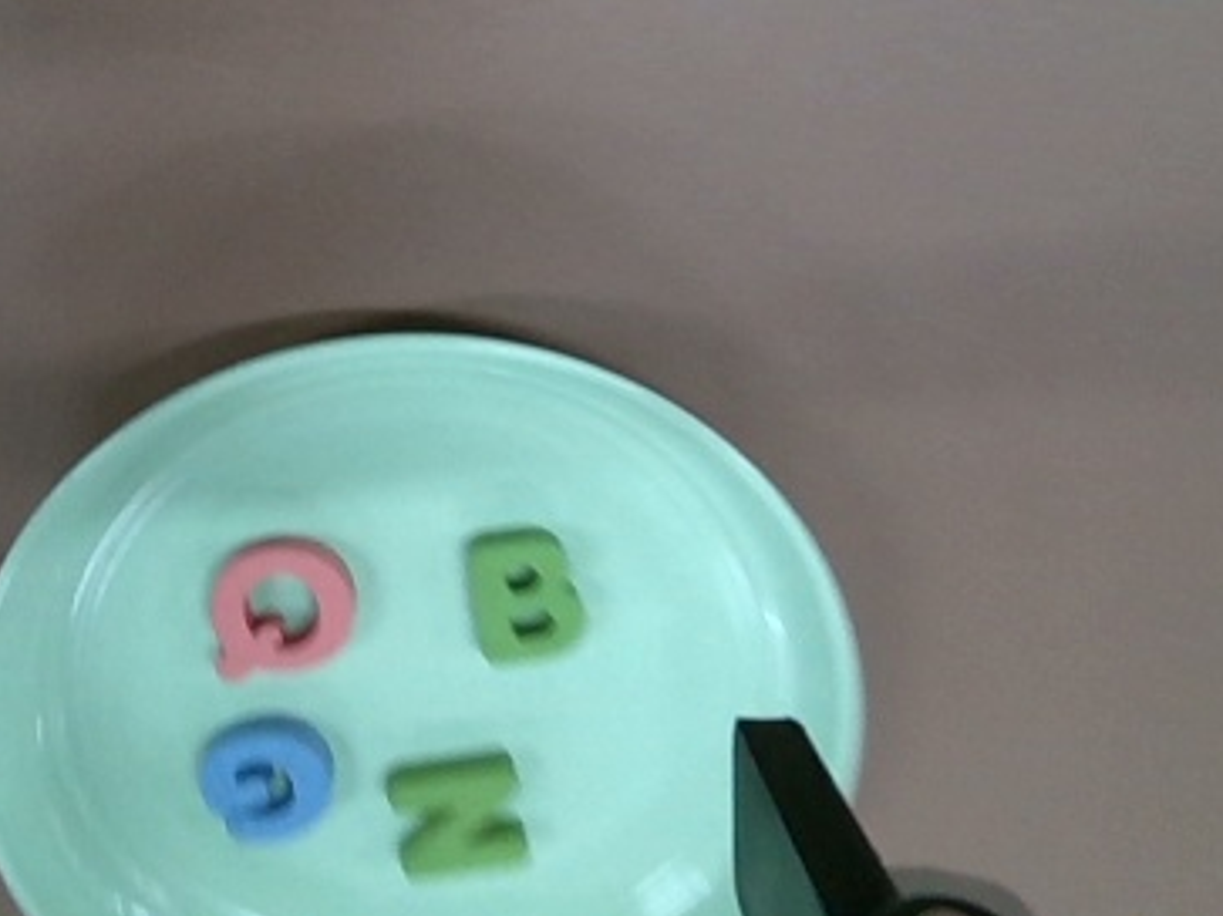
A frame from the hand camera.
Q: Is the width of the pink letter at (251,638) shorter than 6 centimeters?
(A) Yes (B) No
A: (A) Yes
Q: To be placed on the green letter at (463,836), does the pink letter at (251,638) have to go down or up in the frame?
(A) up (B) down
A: (B) down
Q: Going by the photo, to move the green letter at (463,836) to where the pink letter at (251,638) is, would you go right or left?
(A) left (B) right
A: (A) left
